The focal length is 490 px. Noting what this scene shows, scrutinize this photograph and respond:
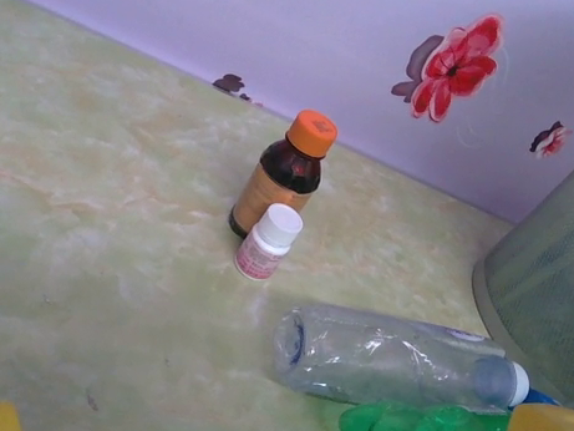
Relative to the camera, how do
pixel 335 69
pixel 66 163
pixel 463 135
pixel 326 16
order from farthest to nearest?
pixel 463 135 > pixel 335 69 > pixel 326 16 > pixel 66 163

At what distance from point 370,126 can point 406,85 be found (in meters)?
0.058

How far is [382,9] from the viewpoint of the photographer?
0.488 m

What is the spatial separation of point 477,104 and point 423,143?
0.227 ft

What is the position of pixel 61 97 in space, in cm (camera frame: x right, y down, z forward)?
(-17.2, -9.0, 36.8)

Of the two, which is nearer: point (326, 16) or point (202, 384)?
point (202, 384)

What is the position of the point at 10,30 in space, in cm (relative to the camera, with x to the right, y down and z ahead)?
(-22.7, -15.2, 39.5)

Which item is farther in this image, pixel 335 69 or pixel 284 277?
pixel 335 69

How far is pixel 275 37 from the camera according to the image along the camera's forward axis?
1.646ft

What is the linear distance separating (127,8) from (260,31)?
0.132m

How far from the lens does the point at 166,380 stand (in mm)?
252

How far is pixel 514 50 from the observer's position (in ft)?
1.699

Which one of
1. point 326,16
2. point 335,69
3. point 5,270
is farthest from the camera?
point 335,69

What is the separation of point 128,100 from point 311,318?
253 millimetres

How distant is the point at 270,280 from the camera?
343 mm

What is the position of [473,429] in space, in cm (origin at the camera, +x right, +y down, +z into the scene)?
(9.7, 11.2, 25.4)

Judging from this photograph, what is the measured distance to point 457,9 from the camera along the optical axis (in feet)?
1.609

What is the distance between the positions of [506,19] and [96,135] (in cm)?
40.2

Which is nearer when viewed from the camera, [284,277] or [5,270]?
[5,270]

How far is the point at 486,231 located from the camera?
0.567 meters

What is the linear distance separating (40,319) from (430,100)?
17.88 inches

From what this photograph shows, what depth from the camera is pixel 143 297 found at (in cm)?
28.1

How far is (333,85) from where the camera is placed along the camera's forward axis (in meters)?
0.535
